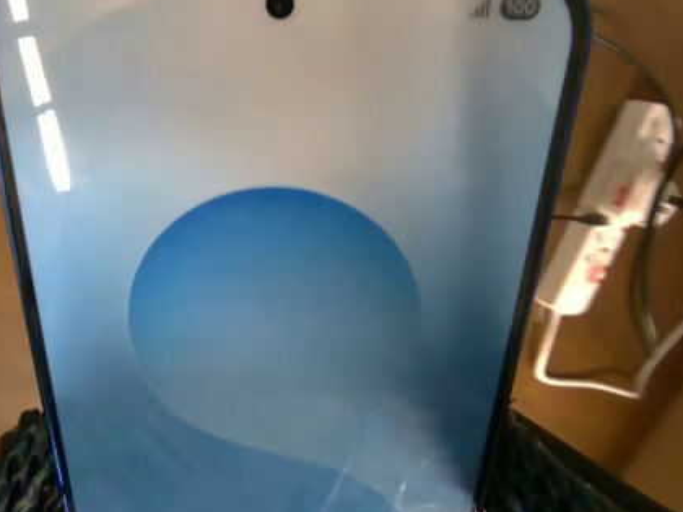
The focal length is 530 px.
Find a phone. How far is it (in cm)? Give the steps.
Position in the image: (280, 130)
Edge pixels: (15, 253), (540, 253)
Size in pixels = 540 - 15 = 525 px
Actual size ≈ 7.6 cm
Depth = focal length * actual size / size in pixels = 530 * 7.6 / 525 = 7.7 cm
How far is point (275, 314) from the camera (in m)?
0.081
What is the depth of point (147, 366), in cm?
8.4
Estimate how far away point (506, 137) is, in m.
0.070
